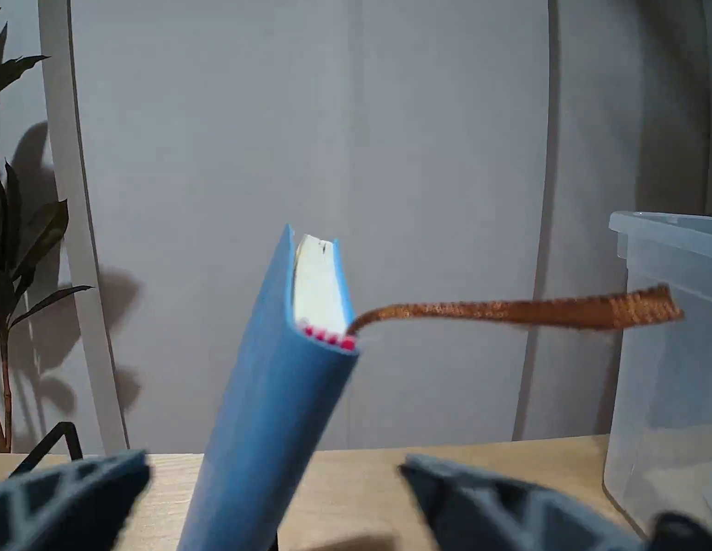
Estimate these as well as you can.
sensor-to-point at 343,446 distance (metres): 1.5
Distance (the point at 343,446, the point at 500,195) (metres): 1.0
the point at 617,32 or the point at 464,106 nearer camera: point at 464,106
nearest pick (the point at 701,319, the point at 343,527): point at 701,319
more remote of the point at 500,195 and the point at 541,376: point at 541,376
